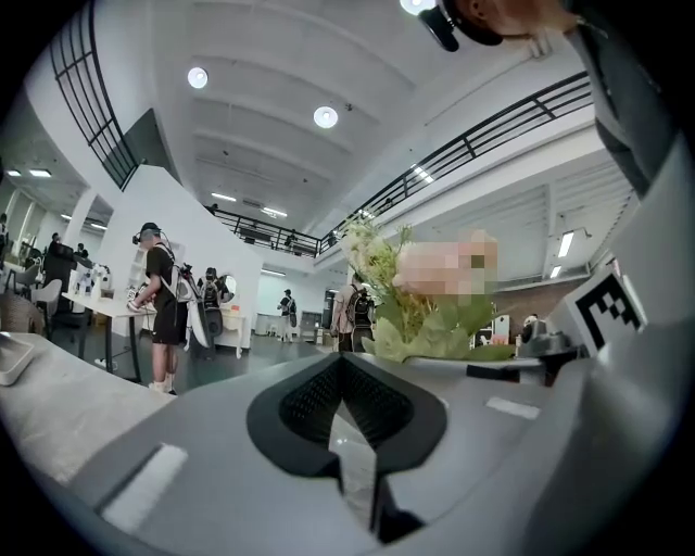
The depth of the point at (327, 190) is 614 centimetres.
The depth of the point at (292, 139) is 427 centimetres.
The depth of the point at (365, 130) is 389 centimetres.
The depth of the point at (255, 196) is 674 centimetres.
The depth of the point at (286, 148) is 457 centimetres.
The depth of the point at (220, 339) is 252 centimetres.
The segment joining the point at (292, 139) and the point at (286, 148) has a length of 43 centimetres.
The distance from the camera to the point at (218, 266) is 283 centimetres.
